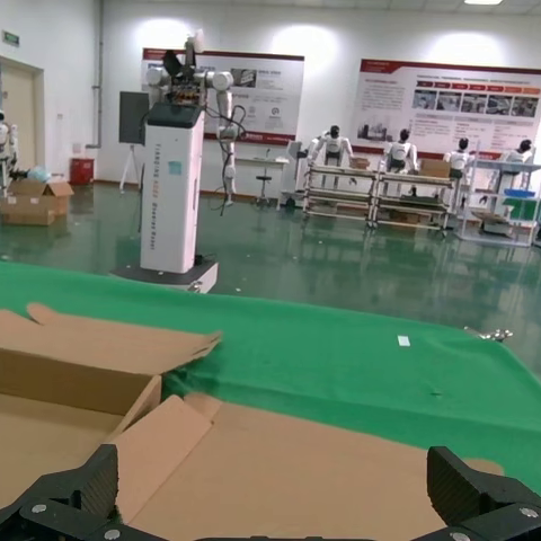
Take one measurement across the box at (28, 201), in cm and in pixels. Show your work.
True size ≈ 73.1 cm
Opposite edges: (1, 200), (68, 204)
Apparent size = √((68 - 1)² + (204 - 200)²) = 67 px
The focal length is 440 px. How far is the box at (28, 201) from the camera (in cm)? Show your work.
Distance from the camera = focal length · true size / apparent size = 440 · 73.1 / 67 = 480.1 cm
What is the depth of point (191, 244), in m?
2.722
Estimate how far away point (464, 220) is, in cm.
582.3
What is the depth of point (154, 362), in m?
0.510
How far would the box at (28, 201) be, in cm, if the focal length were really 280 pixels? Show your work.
Distance from the camera = focal length · true size / apparent size = 280 · 73.1 / 67 = 305.5 cm
